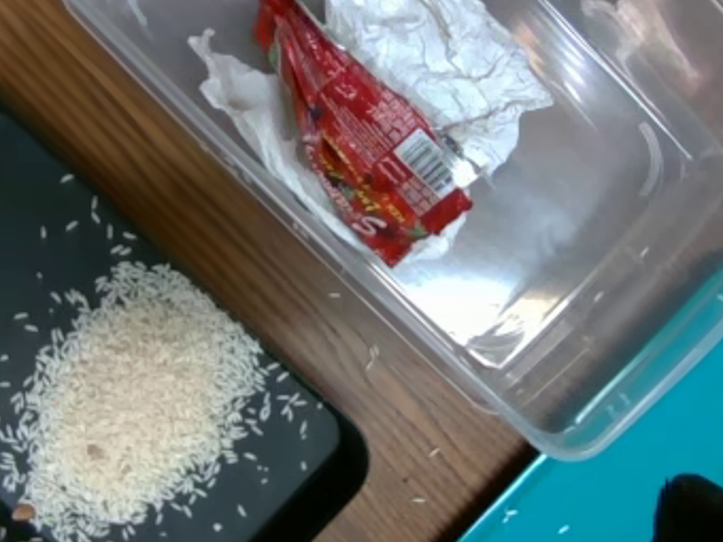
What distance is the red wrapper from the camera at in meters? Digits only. 0.315
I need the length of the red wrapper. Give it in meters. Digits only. 0.130
